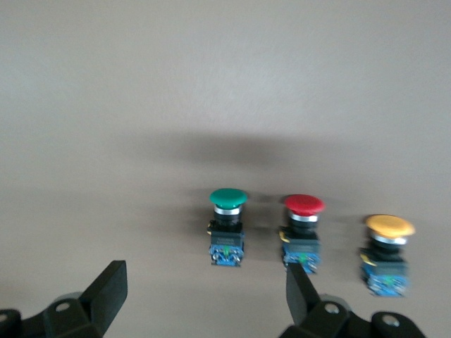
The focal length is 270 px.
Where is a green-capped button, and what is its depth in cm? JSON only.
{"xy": [227, 198], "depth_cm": 27.7}
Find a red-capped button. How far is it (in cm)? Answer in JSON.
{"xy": [301, 204], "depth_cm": 27.5}
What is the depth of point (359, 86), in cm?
26.9
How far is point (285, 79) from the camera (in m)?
0.273
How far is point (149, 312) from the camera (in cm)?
34.3
